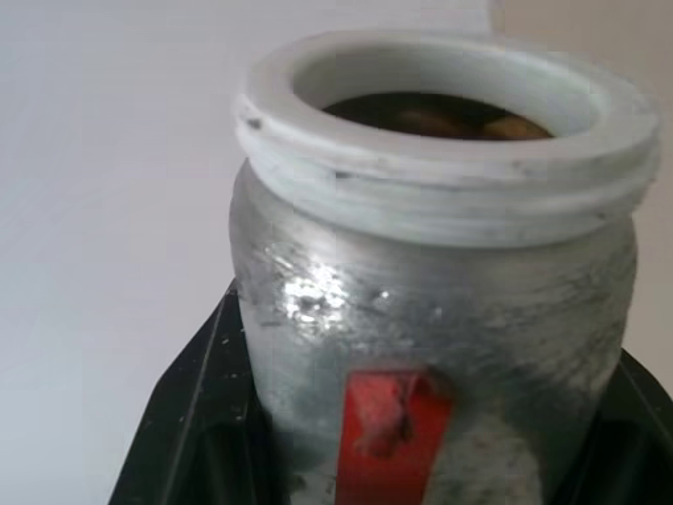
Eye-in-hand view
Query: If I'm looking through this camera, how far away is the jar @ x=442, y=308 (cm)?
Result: 5.3
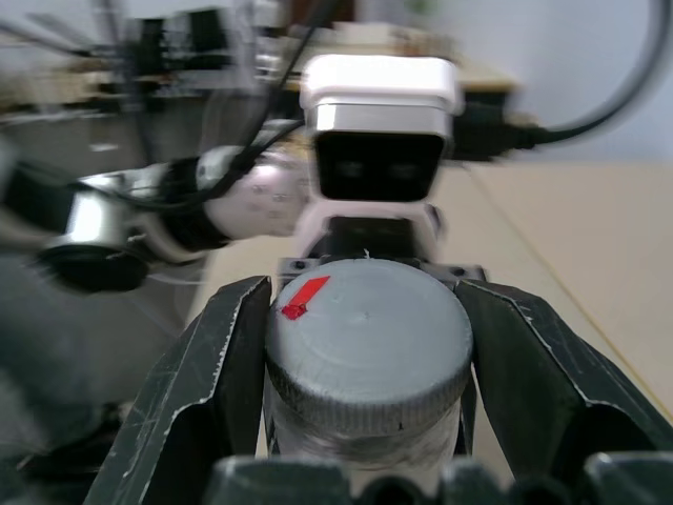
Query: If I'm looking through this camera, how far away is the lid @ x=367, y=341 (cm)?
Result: 8.7
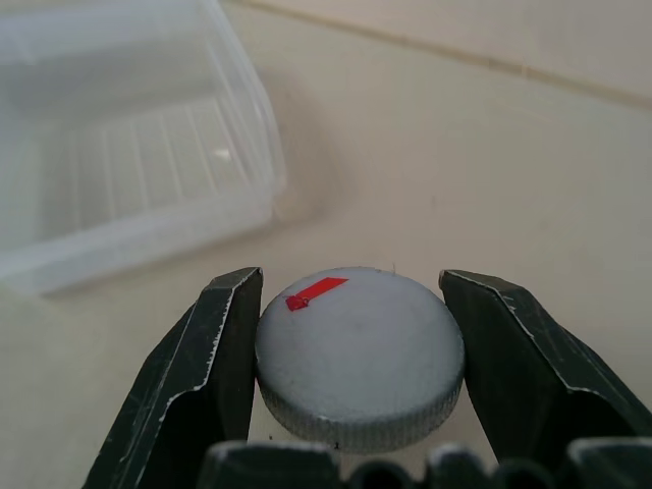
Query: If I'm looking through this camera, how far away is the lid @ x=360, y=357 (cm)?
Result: 7.9
